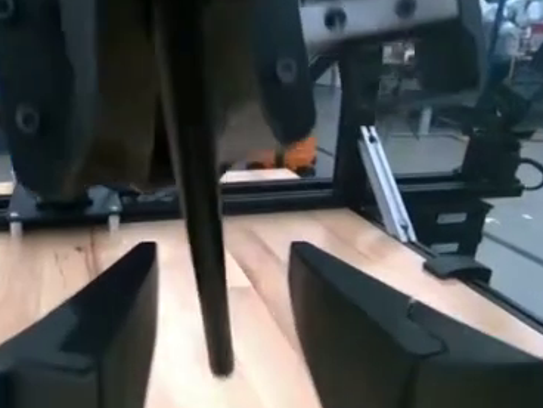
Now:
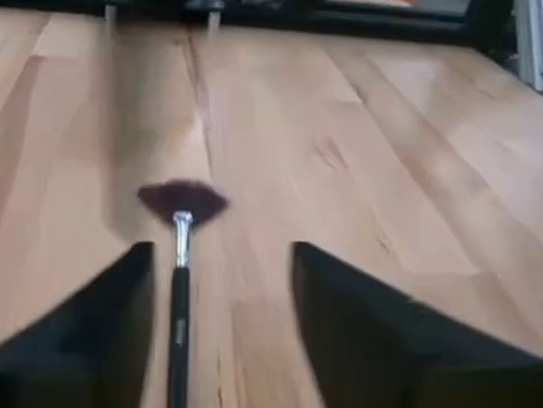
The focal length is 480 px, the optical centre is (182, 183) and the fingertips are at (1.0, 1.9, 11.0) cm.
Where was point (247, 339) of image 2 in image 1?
out of view
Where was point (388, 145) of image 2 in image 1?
[278, 330]
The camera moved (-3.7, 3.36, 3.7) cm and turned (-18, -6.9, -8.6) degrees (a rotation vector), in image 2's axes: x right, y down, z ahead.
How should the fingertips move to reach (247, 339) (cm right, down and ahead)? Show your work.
Match in image 1: out of view, so can't triangulate
Depth ≈ 19.6 cm
Right of the camera = (x - centre x) * depth / focal length = (247 - 182) * 19.6 / 480 = 2.7 cm
Down from the camera = (y - centre y) * depth / focal length = (339 - 183) * 19.6 / 480 = 6.4 cm
From the fingertips = (right, down, depth) - fingertips = (2.7, 6.4, 19.6) - (1.0, 1.9, 11.0) = (1.7, 4.5, 8.6) cm
Between the fingers? no
